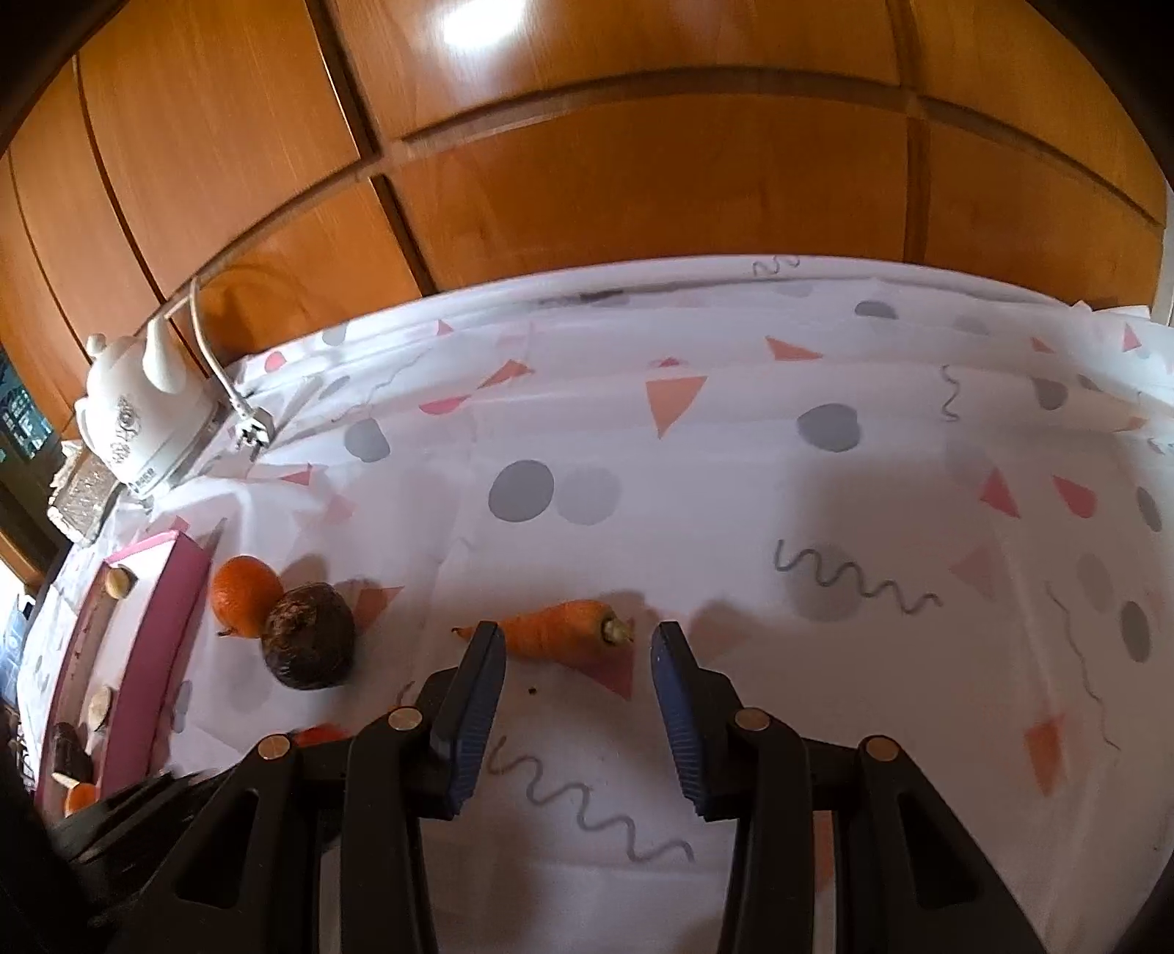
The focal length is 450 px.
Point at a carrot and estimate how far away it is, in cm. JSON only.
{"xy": [558, 637], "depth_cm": 13.4}
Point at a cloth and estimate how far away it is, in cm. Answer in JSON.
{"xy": [881, 514], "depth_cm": 14.5}
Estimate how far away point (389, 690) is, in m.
0.15
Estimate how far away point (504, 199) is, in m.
0.26
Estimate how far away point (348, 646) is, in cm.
15.2
